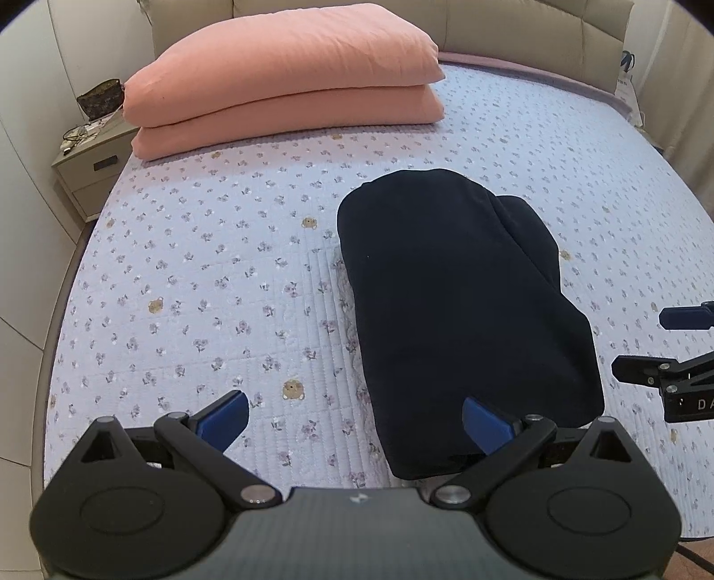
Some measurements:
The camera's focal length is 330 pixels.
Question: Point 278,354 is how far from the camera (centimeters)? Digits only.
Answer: 28.3

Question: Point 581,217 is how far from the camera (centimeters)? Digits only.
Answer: 42.7

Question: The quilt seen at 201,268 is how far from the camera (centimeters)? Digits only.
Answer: 32.9

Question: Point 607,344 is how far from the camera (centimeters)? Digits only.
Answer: 30.6

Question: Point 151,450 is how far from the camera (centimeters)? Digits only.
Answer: 7.6

